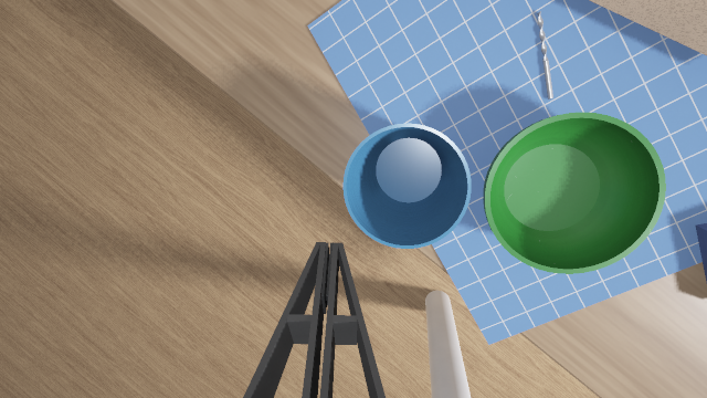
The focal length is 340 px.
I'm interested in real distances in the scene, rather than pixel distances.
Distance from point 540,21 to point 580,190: 13.0 centimeters
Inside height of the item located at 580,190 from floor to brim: 3.5 centimeters
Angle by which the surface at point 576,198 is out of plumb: 90 degrees
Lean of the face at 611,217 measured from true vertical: 38 degrees
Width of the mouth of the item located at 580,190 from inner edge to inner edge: 10.4 centimeters
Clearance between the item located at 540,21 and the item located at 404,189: 8.9 centimeters
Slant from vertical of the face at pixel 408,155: 90 degrees
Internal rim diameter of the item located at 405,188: 6.8 centimeters
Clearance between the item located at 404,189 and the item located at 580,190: 2.2 centimeters
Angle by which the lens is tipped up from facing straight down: 15 degrees
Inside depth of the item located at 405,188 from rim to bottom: 9.6 centimeters
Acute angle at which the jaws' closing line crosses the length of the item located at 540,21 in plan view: 76 degrees
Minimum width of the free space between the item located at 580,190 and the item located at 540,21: 2.5 centimeters
